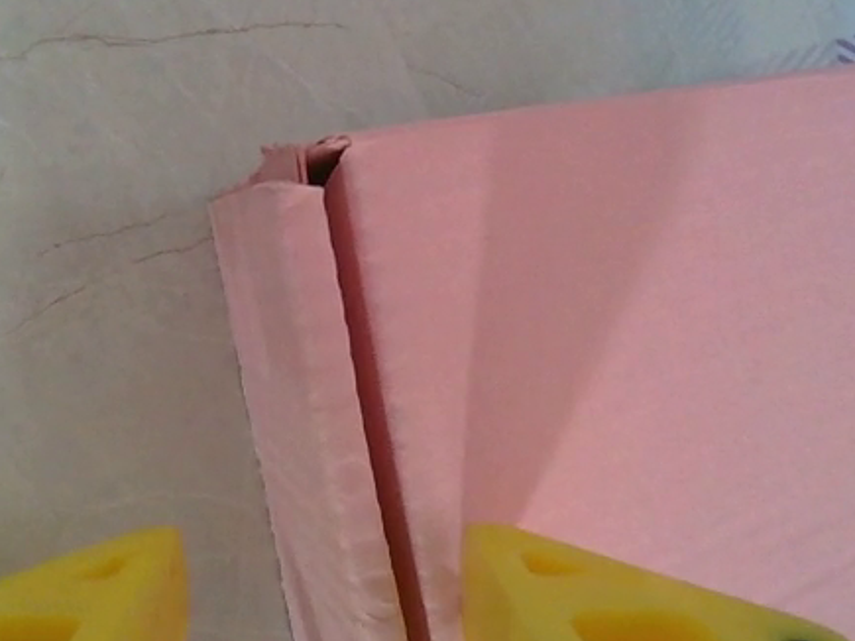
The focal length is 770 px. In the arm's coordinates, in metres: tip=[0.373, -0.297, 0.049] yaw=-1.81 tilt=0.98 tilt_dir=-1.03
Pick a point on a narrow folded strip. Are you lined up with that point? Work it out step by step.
Narrow folded strip: at (295, 451)
Where the gripper would land if lowered vertically: (319, 567)
Error right in the image ≈ 0.004 m
Error up in the image ≈ 0.013 m
Image right, in the arm's axes = (cos(yaw), sin(yaw)) = (cos(-1.81), sin(-1.81)) = (-0.237, -0.972)
Image up, in the arm's axes = (-sin(yaw), cos(yaw)) = (0.972, -0.237)
Move = error right × image right + error up × image up = 0.004 × (-0.237, -0.972) + 0.013 × (0.972, -0.237) = (0.012, -0.007) m
Goal = tip + move = (0.373, -0.297) + (0.012, -0.007) = (0.385, -0.304) m
Length of the move = √(0.012² + (-0.007)²) = 0.014 m
Lined up (within 0.02 m)? 0.014 < 0.02, so yes
